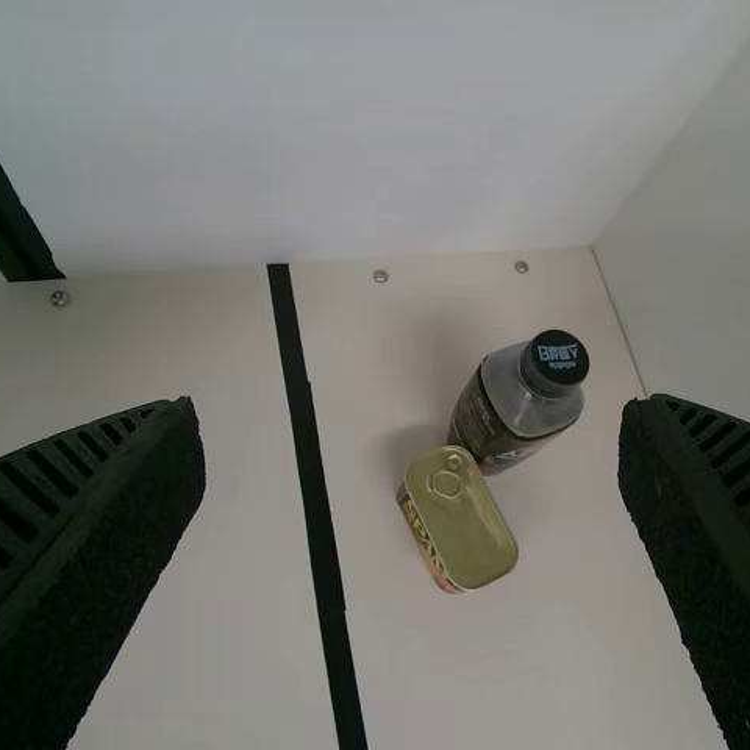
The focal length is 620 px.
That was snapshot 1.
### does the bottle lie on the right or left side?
right

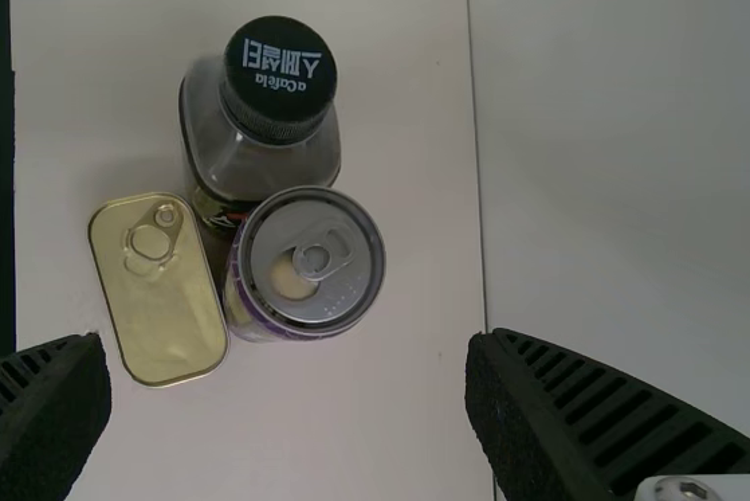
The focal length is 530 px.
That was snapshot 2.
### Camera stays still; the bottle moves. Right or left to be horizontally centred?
right

